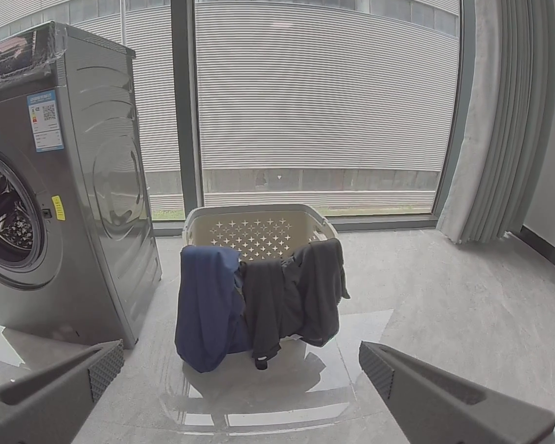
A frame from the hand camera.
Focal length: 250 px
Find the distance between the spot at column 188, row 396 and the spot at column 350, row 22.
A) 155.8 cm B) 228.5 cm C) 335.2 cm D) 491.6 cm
A
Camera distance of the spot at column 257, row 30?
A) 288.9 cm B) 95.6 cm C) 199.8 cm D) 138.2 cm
B
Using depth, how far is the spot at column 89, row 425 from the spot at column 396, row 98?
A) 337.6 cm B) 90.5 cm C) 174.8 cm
C
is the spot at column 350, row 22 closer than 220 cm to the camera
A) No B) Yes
B
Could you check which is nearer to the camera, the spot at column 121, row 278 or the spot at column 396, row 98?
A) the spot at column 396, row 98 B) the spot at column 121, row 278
B
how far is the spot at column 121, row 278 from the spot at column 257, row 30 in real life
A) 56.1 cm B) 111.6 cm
B
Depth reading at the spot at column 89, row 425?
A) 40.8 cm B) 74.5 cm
A
